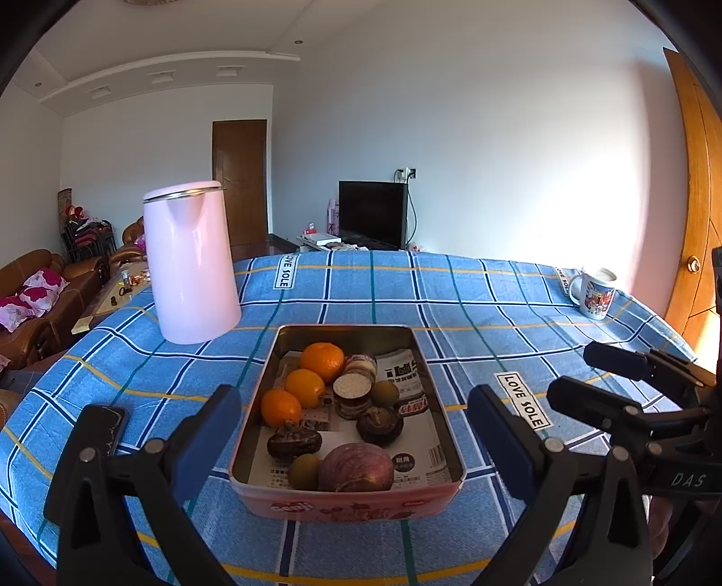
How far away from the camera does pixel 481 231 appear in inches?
55.04

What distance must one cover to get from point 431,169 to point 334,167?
1223 mm

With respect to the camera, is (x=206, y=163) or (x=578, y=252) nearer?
(x=578, y=252)

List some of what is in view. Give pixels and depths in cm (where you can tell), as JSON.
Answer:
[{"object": "dark phone", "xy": [108, 424]}, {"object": "pink rectangular tin", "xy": [289, 507], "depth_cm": 13.6}, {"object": "printed mug", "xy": [596, 293]}, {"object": "large purple fruit", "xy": [357, 467], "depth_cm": 14.5}, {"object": "tall pink kettle", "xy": [192, 262], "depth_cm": 30.8}]

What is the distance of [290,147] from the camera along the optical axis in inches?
125.42

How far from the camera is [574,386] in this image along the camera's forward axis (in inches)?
3.79

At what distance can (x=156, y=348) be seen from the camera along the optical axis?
318 mm

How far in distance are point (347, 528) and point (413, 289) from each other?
397 millimetres

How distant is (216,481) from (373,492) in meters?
0.128

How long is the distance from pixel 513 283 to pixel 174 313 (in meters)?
0.604

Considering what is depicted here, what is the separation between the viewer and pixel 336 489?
0.454 feet

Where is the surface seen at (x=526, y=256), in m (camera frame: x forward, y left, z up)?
(1.208, -0.899, 0.271)

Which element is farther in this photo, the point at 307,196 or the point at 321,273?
the point at 307,196

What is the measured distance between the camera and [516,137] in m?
1.026

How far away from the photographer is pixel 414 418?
23.5 cm

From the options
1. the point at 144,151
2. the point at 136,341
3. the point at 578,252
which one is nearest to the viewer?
the point at 136,341

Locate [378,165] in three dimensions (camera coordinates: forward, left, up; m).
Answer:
(1.950, -0.197, 1.123)

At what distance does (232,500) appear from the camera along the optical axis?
0.154 metres
